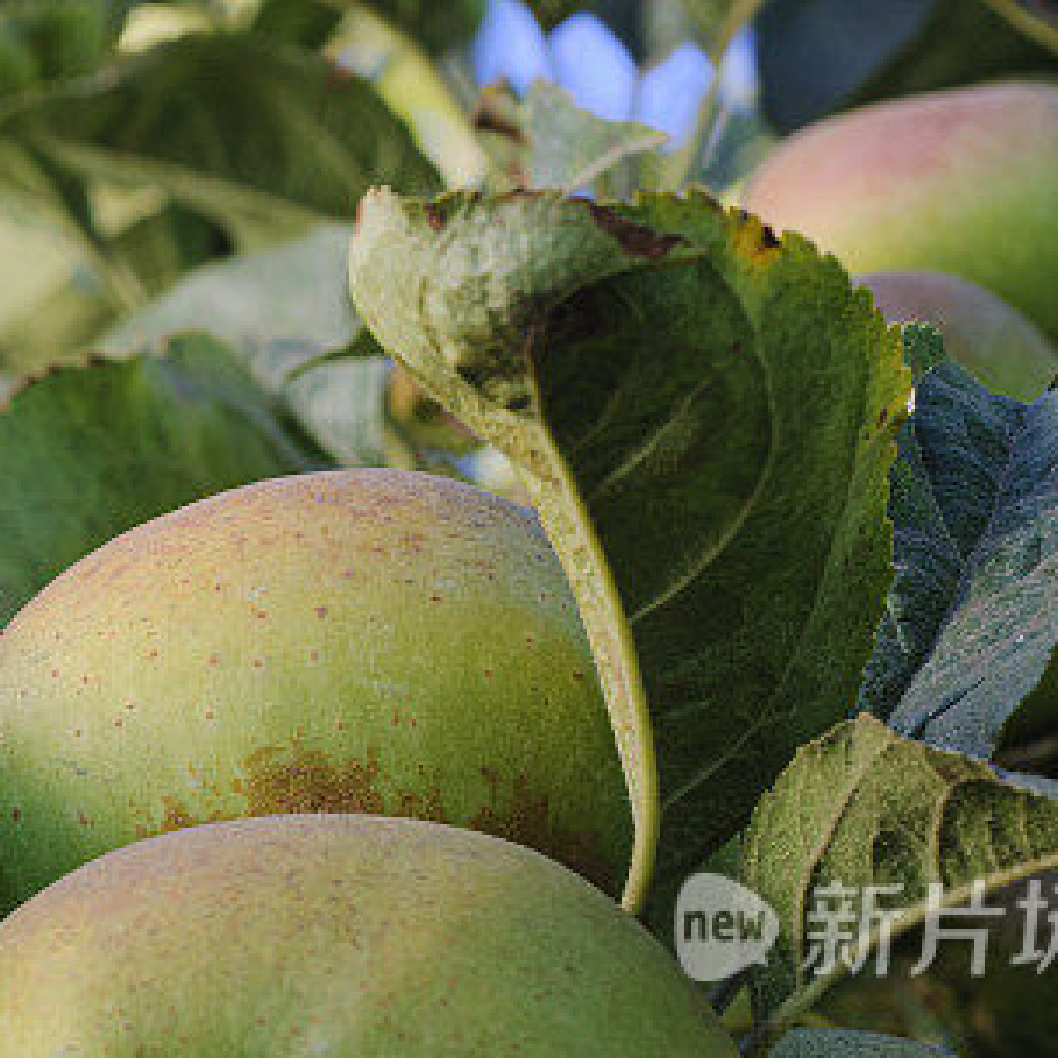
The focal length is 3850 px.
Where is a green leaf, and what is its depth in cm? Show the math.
Pixel: (668, 459)
Opposite edges: (535, 193), (808, 738)
Apparent span = √((808 - 535)² + (738 - 193)²) = 610 px
Actual span ≈ 5.6 cm
Distance = focal length × actual span / apparent span = 3850 × 5.6 / 610 = 35.3 cm
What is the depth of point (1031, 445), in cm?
39.3
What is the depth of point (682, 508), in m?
0.360
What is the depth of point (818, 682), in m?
0.373
